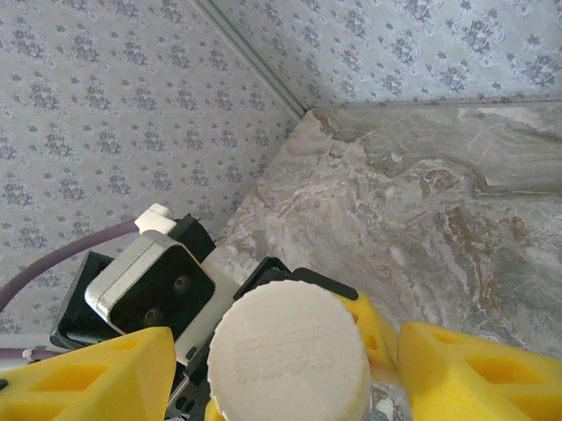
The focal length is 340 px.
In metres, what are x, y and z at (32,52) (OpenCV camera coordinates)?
(-0.434, -0.277, 0.591)

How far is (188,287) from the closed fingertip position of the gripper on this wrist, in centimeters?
7.5

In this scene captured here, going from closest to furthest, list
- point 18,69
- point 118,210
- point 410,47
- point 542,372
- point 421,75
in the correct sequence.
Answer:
point 542,372, point 410,47, point 421,75, point 18,69, point 118,210

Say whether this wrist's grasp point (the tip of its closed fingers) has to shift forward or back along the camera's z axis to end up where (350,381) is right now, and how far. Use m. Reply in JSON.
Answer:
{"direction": "back", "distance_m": 0.021}

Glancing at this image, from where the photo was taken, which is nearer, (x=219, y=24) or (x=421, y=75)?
(x=421, y=75)

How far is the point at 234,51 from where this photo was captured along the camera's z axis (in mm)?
776

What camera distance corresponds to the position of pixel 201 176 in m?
0.802

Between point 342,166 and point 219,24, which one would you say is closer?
point 342,166

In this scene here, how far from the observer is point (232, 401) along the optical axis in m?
0.072

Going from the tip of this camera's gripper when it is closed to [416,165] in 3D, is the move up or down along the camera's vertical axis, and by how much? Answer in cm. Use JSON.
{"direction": "up", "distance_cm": 10.4}

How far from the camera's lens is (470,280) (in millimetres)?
371

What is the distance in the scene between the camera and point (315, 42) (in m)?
0.638

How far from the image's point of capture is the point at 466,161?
45.8cm

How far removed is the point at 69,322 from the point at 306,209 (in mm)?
467

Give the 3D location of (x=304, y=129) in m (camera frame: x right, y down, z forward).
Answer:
(0.052, -0.191, 0.804)

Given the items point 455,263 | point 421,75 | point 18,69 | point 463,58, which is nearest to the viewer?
point 455,263

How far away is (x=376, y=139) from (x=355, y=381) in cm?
58.2

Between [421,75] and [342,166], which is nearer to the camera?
[421,75]

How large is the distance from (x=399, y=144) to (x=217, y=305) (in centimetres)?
47.4

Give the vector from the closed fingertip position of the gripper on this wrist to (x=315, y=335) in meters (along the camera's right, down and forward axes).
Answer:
(0.007, -0.007, -0.014)

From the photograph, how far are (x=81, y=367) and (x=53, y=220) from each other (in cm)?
71.7

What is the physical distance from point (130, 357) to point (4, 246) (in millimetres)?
738

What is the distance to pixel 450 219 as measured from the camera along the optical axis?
0.428 metres

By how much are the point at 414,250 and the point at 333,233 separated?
14.3 cm

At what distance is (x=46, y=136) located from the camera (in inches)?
24.69

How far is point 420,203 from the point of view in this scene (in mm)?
472

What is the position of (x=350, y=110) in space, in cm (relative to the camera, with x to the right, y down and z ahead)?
(14.3, -20.9, 71.7)
